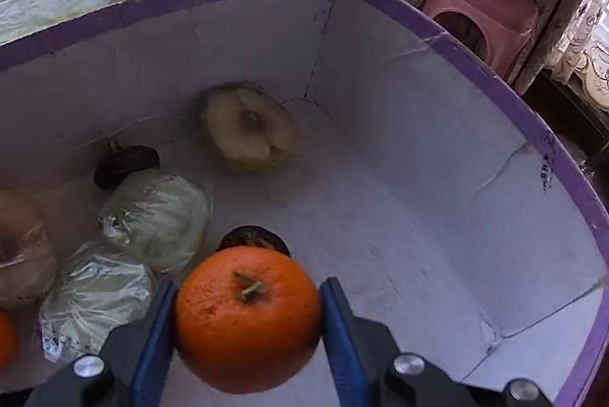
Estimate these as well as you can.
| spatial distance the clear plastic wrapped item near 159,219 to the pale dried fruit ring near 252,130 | 0.083 m |
